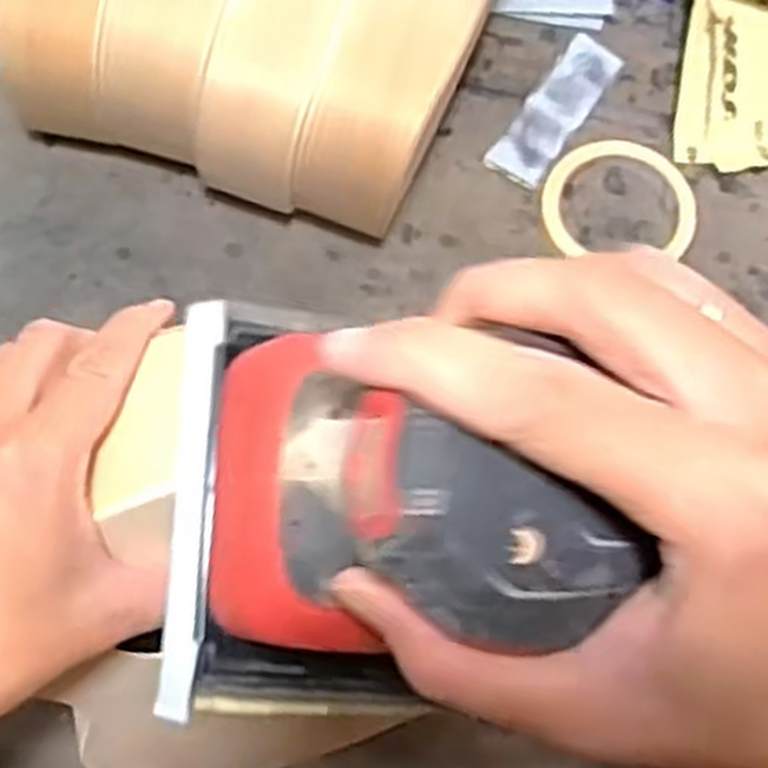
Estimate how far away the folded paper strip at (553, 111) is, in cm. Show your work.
Endpoints: (603, 45), (505, 177)
True size ≈ 11.7 cm
Apparent size = √((603 - 505)² + (177 - 45)²) = 164 px
Focal length ≈ 1060 px
Distance from the camera = focal length · true size / apparent size = 1060 · 11.7 / 164 = 75.6 cm
